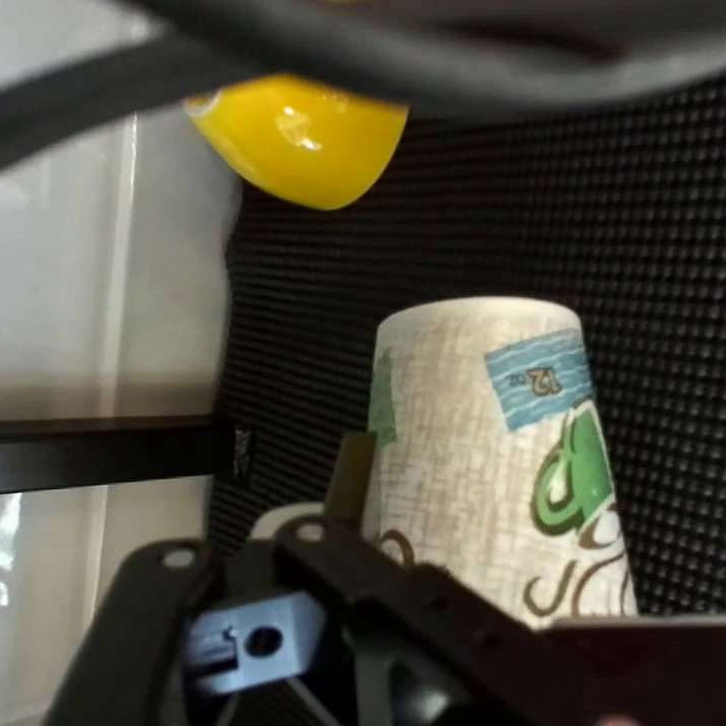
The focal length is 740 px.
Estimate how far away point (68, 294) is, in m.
0.325
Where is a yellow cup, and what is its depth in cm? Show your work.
Pixel: (305, 137)
Endpoints: (187, 110), (386, 165)
Size in pixels = sqrt((386 - 187)^2 + (165 - 110)^2) = 206 px
Actual size: about 7.6 cm
Depth = focal length * actual size / size in pixels = 740 * 7.6 / 206 = 27.3 cm
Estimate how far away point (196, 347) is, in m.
0.368
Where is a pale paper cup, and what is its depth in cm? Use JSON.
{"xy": [489, 502], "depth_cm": 17.5}
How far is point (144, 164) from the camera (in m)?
0.336
